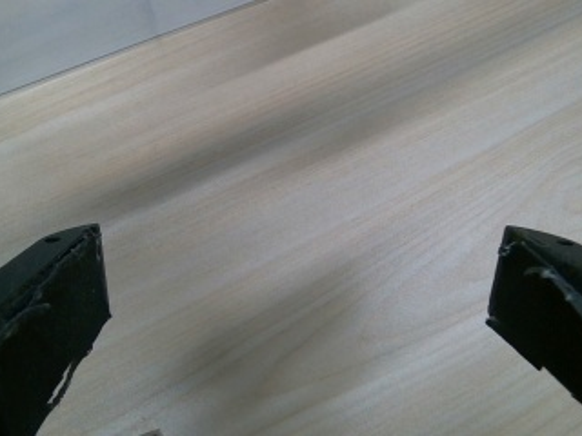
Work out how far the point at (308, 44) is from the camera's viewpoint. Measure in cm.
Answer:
It's roughly 15.8 cm from the lens.
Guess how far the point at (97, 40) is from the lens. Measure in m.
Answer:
Its depth is about 0.146 m.
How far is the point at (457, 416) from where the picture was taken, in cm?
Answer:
The depth is 14.0 cm.
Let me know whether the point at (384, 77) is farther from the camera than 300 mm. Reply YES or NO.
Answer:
NO
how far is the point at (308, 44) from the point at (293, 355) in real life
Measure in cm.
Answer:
About 11.8 cm, straight-line.
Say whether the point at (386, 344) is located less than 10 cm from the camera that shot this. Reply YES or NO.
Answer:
NO
